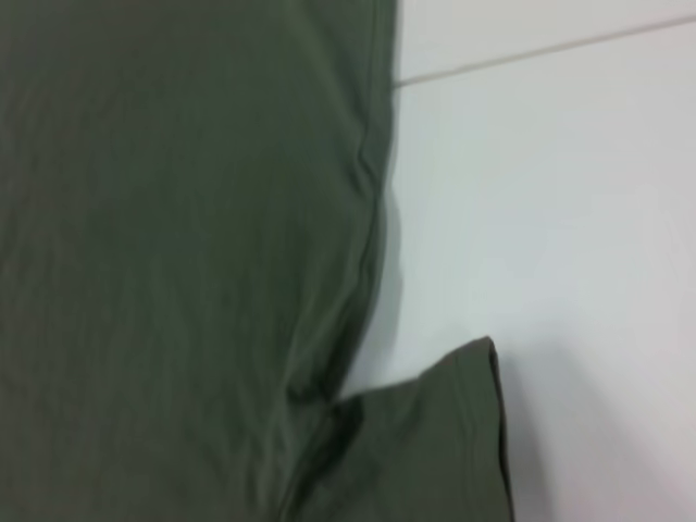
Q1. Give the depth of the sleeve @ (435, 435) relative to the camera. (Unit: millimetres)
A1. 267 mm.

Q2. Tell me how far into the scene point (196, 424) sits, measured from the camera. (Unit: millimetres)
A2. 313 mm.

Q3. What's the depth of point (136, 486) in this frame? (Unit: millimetres)
A3. 310 mm.

Q4. Given 210 mm, is point (276, 219) nearer the camera than that? Return a boolean.
A4. False

